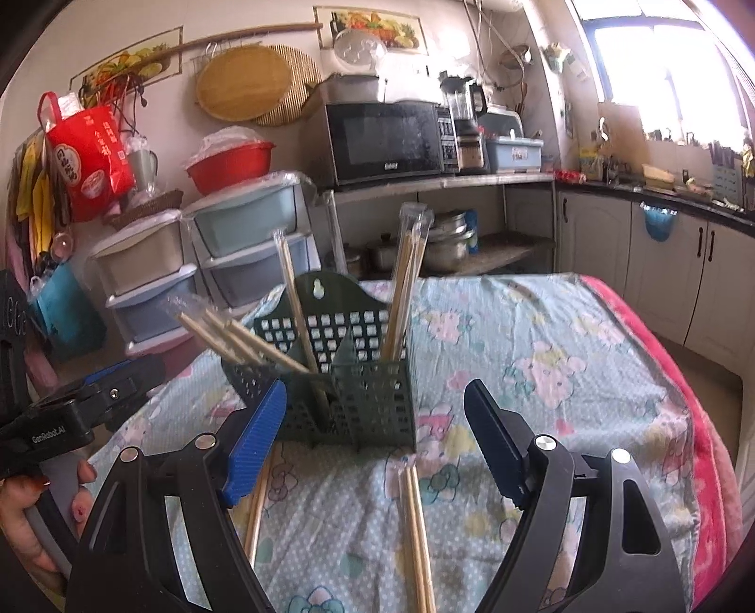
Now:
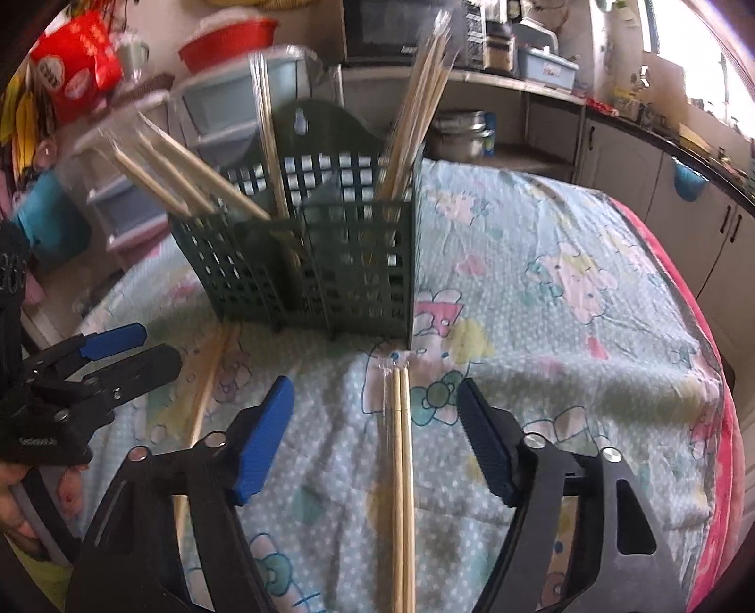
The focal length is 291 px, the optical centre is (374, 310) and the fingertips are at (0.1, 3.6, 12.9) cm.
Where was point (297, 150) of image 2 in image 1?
[317, 310]
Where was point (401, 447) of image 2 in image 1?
[415, 519]
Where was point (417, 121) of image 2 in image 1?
[408, 291]
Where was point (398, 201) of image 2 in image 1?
[396, 360]
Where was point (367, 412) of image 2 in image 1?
[389, 499]
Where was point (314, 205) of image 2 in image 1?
[340, 365]
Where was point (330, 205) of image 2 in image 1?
[351, 366]
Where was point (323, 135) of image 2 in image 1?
[337, 299]
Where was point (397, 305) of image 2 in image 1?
[403, 424]
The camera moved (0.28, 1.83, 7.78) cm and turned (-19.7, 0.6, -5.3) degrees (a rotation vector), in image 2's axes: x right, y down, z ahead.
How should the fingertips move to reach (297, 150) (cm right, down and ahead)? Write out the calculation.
In image 1: (317, 310)
Lens distortion: too large to triangulate
Depth by eye: about 18.5 cm
Right of the camera: about -5.7 cm
Down from the camera: about -11.8 cm
From the fingertips = (right, down, depth) - fingertips = (-5.7, -11.8, 18.5) - (0.1, 3.6, 12.9) = (-5.8, -15.4, 5.6) cm
Between the fingers? no
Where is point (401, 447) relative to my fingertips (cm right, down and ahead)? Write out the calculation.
In image 1: (415, 519)
Lens distortion: too large to triangulate
Depth by eye: about 14.5 cm
Right of the camera: about 1.5 cm
Down from the camera: about 7.5 cm
From the fingertips = (right, down, depth) - fingertips = (1.5, 7.5, 14.5) - (0.1, 3.6, 12.9) = (1.4, 3.9, 1.6) cm
Between the fingers? no
